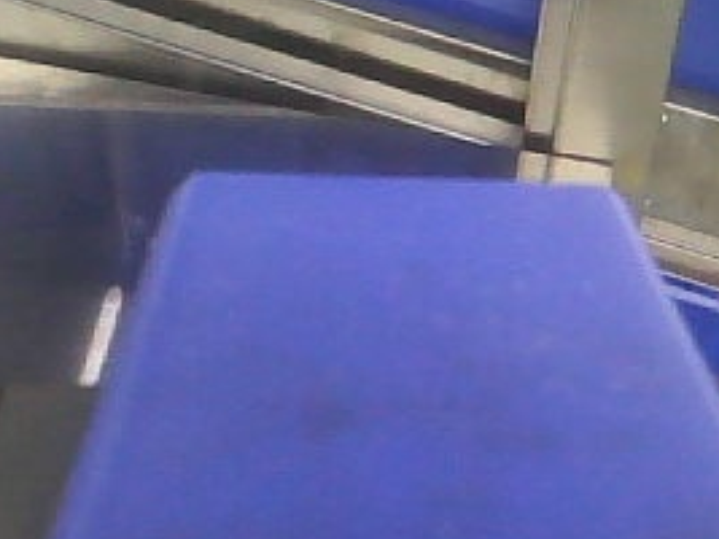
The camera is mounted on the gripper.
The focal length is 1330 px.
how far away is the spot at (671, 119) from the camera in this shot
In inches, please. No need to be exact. 25 inches.
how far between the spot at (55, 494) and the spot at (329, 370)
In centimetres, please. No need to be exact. ~2 centimetres
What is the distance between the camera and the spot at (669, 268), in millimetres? Roughly 694 millimetres from the viewpoint.
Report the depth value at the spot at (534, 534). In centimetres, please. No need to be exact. About 8 centimetres.
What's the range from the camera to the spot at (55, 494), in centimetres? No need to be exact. The spot at (55, 494) sits about 9 centimetres away.
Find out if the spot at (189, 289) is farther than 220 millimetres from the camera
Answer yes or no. no
